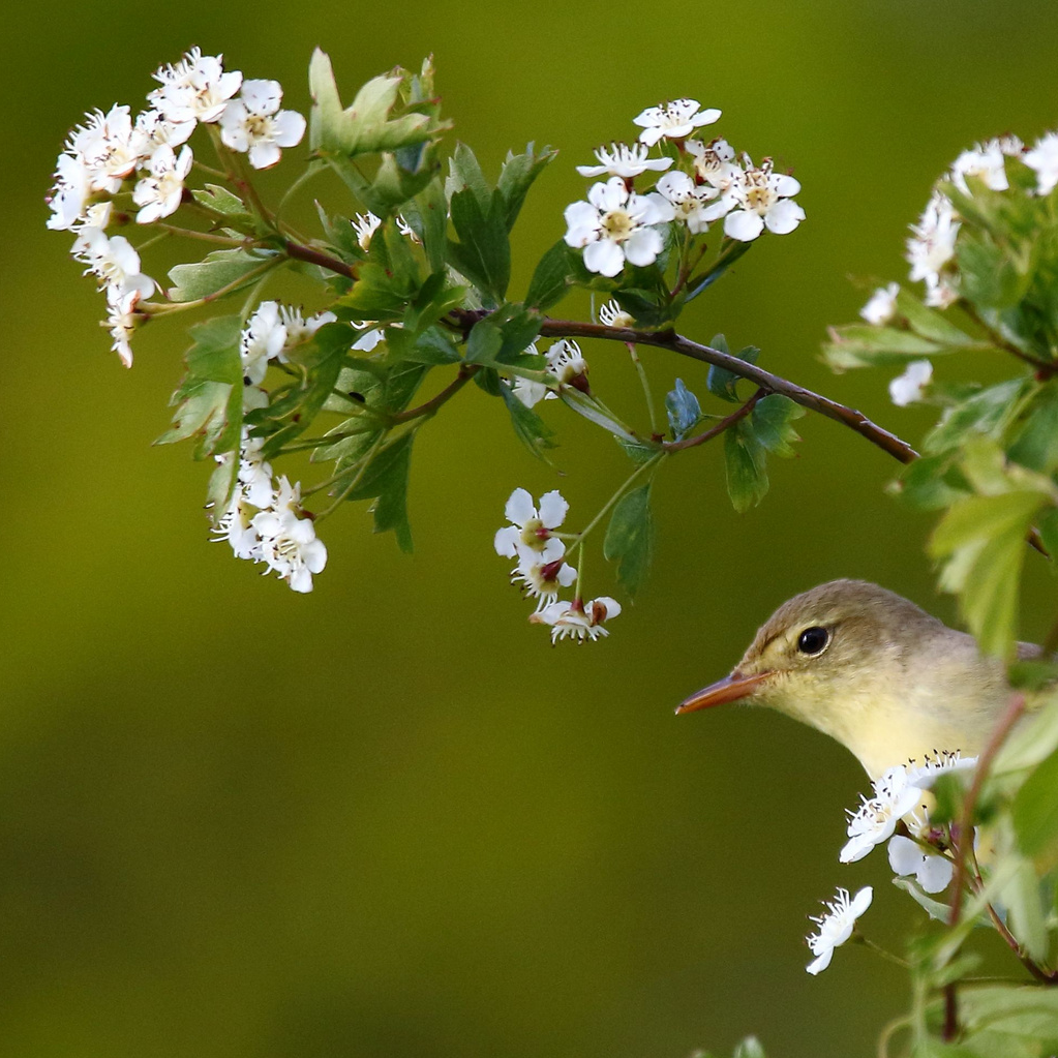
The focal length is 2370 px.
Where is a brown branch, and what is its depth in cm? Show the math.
Location: (746, 373)
Edge pixels: (549, 319), (915, 452)
Span in pixels = sqrt((915 - 549)^2 + (452 - 319)^2) = 389 px
Actual span ≈ 6.3 cm
Distance from the camera = focal length * actual span / span in pixels = 2370 * 6.3 / 389 = 38.4 cm
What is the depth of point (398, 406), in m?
0.362
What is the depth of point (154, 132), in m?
0.339
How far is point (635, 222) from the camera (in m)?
0.360
